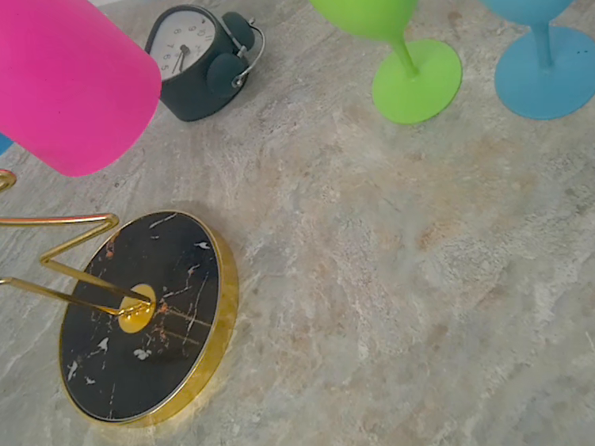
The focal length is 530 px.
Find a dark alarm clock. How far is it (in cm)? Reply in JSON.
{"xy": [197, 47], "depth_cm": 47.0}
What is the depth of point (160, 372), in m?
0.377
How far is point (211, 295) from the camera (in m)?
0.388
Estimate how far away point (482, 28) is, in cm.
42.4
